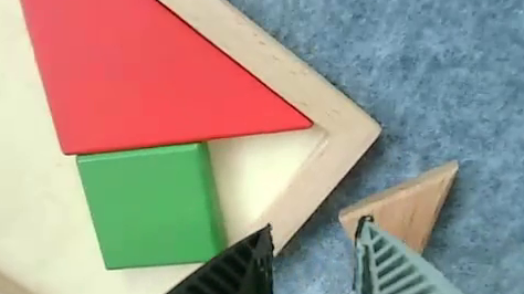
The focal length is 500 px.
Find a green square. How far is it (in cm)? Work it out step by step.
Location: (150, 203)
Edge pixels: (91, 215), (217, 200)
Size in pixels = sqrt((217 - 91)^2 + (215 - 200)^2) = 127 px
True size ≈ 3.6 cm
Distance from the camera = focal length * true size / size in pixels = 500 * 3.6 / 127 = 14.2 cm
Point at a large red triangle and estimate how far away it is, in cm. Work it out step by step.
Location: (135, 49)
Edge pixels: (59, 135), (161, 5)
Size in pixels = sqrt((161 - 59)^2 + (135 - 5)^2) = 165 px
True size ≈ 4.5 cm
Distance from the camera = focal length * true size / size in pixels = 500 * 4.5 / 165 = 13.6 cm
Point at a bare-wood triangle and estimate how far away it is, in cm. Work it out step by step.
Location: (405, 208)
Edge pixels: (395, 185), (423, 249)
Size in pixels = sqrt((423 - 395)^2 + (249 - 185)^2) = 70 px
True size ≈ 1.9 cm
Distance from the camera = focal length * true size / size in pixels = 500 * 1.9 / 70 = 13.6 cm
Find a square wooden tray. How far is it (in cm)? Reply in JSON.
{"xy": [327, 140], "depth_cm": 13.0}
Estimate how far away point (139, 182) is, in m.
0.14
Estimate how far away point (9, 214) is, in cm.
15.3
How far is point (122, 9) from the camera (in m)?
0.12
